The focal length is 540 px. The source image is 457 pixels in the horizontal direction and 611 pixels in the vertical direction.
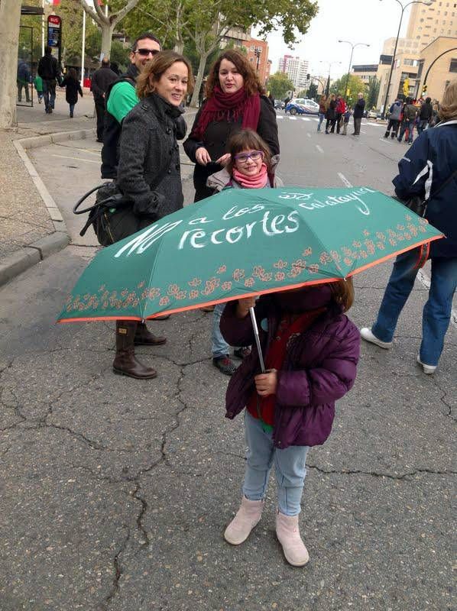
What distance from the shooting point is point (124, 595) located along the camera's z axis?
2072 millimetres

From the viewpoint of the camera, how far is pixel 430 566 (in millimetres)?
2309

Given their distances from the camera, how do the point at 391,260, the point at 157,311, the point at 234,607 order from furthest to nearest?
the point at 391,260
the point at 234,607
the point at 157,311

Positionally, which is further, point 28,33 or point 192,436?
point 28,33

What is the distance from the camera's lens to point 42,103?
81.2 ft

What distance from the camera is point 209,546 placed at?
2.34 metres

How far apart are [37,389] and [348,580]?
2.19 meters

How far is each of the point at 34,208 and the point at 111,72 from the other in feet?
23.4

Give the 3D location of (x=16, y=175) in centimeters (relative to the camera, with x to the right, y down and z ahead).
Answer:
(-349, -215, 896)

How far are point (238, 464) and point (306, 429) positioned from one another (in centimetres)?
97

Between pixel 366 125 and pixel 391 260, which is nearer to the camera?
pixel 391 260

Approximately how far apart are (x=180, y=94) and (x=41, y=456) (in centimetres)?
230

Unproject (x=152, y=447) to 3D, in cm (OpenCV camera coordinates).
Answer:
(-41, 78, 297)

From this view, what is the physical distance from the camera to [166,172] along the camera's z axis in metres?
3.66

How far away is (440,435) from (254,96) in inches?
105

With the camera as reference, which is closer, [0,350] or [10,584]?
[10,584]

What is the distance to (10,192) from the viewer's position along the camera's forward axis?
7.89 m

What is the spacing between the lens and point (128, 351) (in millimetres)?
3703

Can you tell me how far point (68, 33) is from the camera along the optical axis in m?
54.2

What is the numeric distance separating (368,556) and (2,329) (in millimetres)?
3191

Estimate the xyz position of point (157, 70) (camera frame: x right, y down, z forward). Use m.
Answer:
(-0.43, -1.43, 3.30)

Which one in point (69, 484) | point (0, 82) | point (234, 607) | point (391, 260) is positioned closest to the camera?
point (234, 607)

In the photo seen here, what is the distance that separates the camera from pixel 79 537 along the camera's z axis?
2.34m
